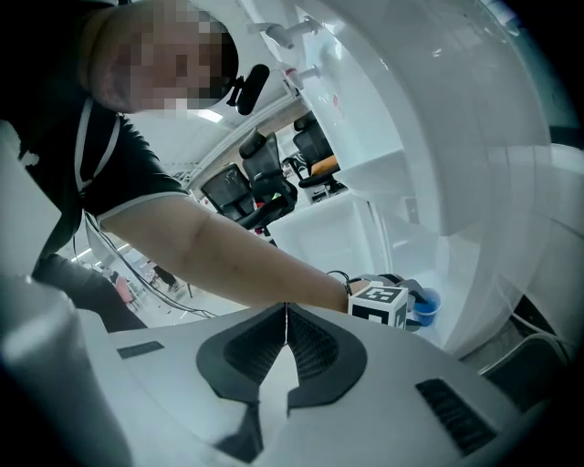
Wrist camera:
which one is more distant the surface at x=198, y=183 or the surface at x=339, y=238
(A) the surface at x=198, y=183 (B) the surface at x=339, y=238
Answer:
A
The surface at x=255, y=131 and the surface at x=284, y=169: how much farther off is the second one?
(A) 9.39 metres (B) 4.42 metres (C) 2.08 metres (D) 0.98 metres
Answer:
C
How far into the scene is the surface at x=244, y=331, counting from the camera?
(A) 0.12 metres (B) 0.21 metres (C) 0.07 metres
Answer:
C
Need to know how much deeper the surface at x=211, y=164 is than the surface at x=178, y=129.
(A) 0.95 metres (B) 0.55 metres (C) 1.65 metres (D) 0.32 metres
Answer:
C
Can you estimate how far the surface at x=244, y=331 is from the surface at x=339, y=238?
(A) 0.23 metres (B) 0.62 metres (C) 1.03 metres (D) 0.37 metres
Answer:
D
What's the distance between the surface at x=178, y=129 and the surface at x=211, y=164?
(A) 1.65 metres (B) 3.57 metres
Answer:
A
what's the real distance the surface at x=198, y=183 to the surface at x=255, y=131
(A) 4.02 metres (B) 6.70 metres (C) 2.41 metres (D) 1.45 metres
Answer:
A
